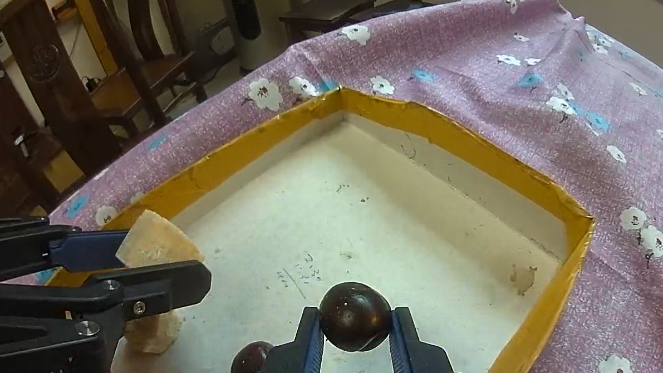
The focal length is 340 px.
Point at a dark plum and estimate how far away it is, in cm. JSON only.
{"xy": [355, 315], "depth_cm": 10.8}
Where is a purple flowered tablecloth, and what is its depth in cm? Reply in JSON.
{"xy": [633, 304], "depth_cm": 14.5}
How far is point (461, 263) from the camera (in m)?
0.174
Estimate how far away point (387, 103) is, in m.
0.202
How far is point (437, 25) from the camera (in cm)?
28.6
